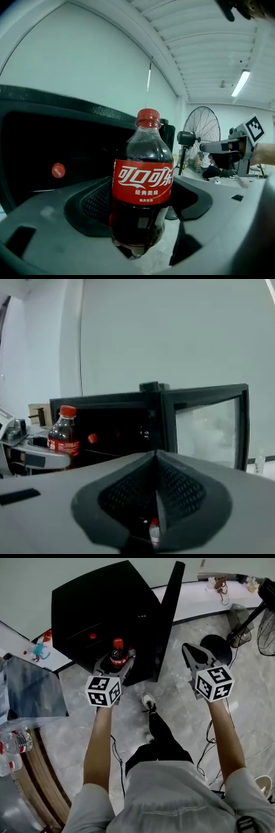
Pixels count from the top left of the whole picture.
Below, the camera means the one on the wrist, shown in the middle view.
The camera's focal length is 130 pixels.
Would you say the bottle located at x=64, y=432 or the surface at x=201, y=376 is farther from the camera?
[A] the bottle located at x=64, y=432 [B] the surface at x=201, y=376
[B]
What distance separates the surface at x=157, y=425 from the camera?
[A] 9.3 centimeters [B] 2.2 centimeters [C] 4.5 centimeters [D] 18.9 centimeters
[D]
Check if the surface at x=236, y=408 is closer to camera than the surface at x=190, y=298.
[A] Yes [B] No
[A]
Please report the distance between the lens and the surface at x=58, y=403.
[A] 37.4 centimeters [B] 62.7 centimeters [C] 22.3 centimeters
[A]
